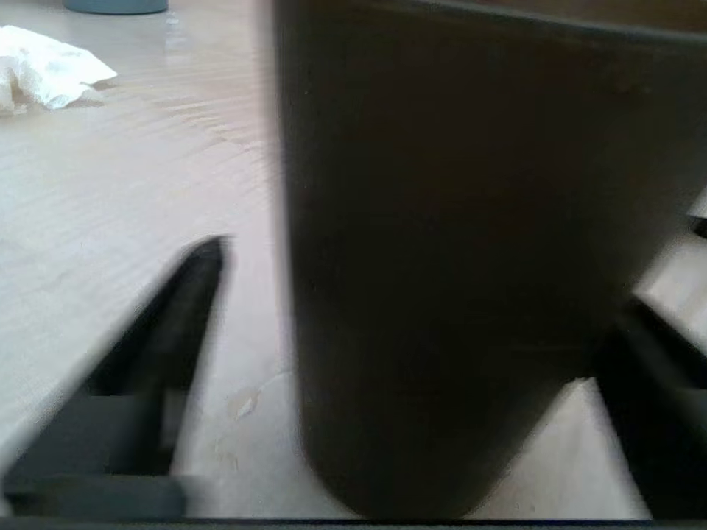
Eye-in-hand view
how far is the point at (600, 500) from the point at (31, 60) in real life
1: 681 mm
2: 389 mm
2

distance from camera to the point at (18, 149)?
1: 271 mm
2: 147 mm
1

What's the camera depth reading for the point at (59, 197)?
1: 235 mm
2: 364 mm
1

